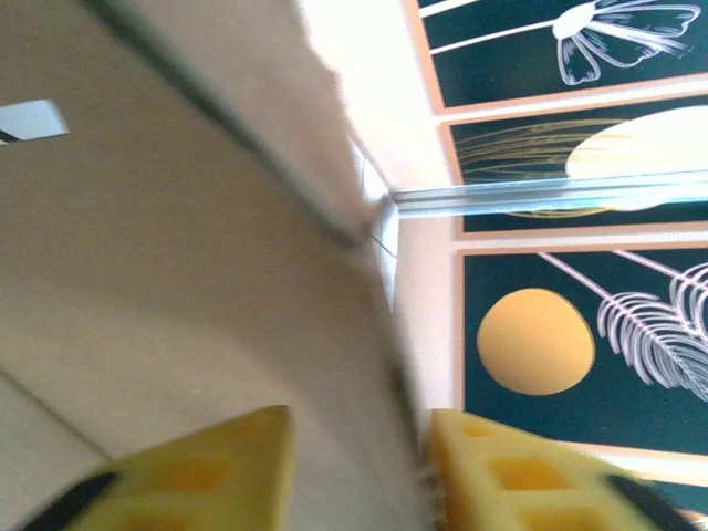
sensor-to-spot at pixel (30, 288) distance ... 6.0 inches
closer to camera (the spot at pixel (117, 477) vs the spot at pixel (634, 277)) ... the spot at pixel (117, 477)
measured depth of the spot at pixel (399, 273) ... 32.3 inches
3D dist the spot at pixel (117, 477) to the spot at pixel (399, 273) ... 30.2 inches
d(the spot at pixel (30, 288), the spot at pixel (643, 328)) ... 31.0 inches
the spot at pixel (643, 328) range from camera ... 27.0 inches
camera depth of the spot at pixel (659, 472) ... 25.0 inches
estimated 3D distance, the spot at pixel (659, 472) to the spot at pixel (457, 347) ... 13.3 inches
